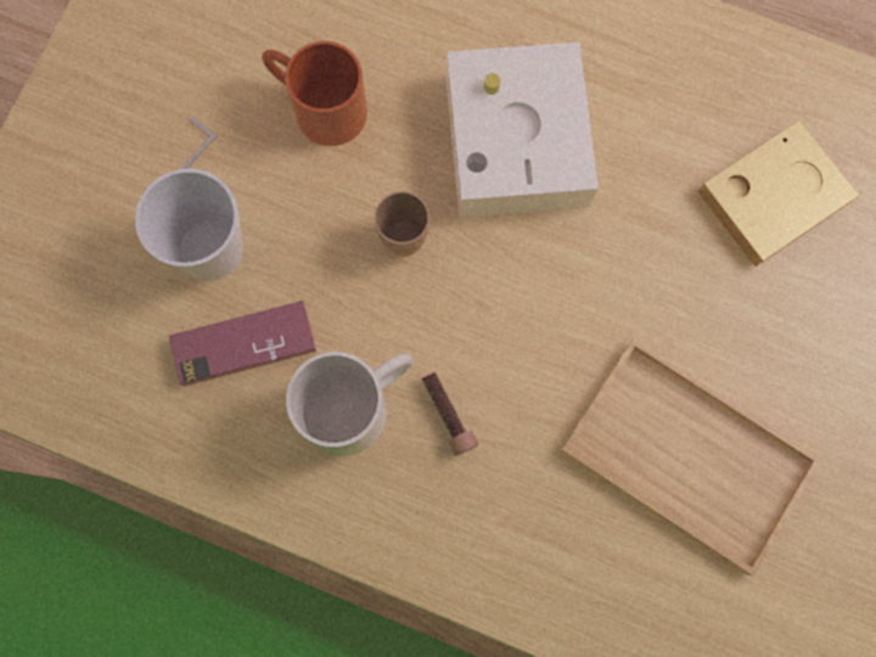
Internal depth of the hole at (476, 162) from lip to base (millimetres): 26
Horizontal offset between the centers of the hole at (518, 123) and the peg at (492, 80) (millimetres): 43
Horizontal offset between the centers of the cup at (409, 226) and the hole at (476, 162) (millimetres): 89
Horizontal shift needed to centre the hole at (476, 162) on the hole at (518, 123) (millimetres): 54
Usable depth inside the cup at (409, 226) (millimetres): 62
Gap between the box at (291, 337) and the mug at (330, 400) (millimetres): 23
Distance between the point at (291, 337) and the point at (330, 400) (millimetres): 68
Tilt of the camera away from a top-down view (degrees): 12
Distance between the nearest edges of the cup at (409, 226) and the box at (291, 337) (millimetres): 90
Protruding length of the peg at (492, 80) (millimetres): 16
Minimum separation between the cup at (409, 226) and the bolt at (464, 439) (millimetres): 111
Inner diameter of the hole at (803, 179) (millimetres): 37
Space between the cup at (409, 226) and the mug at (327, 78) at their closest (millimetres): 88
